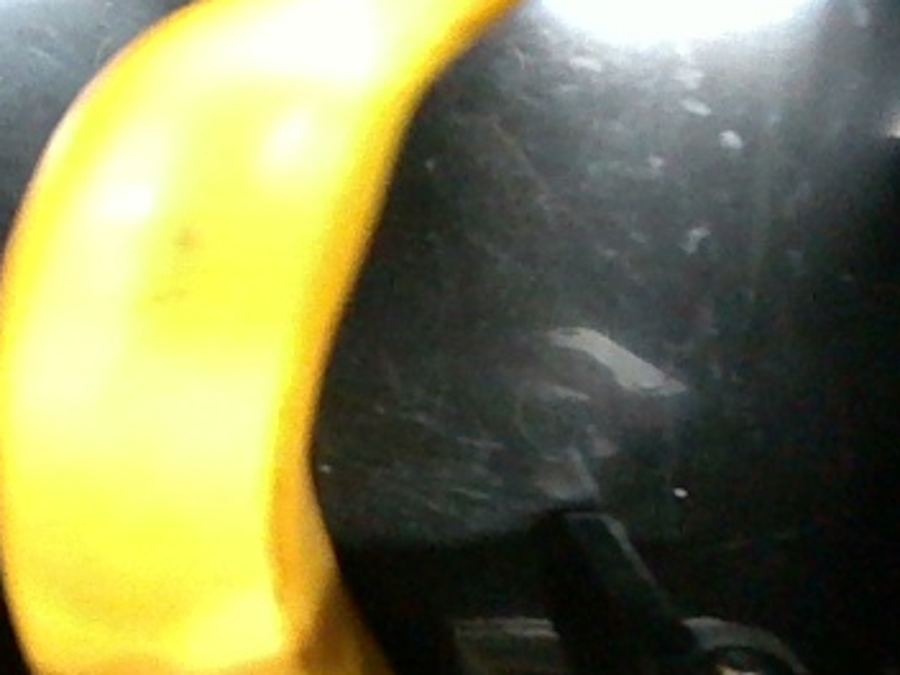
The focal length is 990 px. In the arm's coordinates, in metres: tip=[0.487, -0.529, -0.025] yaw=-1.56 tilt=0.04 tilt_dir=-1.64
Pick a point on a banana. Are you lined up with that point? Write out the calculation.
Banana: pixel (203, 346)
Going straight down, the gripper lands at: (329, 577)
Offset right in the picture: about -0.010 m
Offset up in the picture: about 0.052 m
Picture right, in the arm's axes = (cos(yaw), sin(yaw)) = (cos(-1.56), sin(-1.56)) = (0.011, -1.000)
Picture up, in the arm's axes = (-sin(yaw), cos(yaw)) = (1.000, 0.011)
Move = offset right * picture right + offset up * picture up = -0.010 * (0.011, -1.000) + 0.052 * (1.000, 0.011) = (0.052, 0.011) m
New position = tip + move = (0.487, -0.529) + (0.052, 0.011) = (0.539, -0.518) m
Distance to move = sqrt(0.052^2 + 0.011^2) = 0.053 m
Lined up (within 0.02 m)? 0.053 >= 0.02, so no
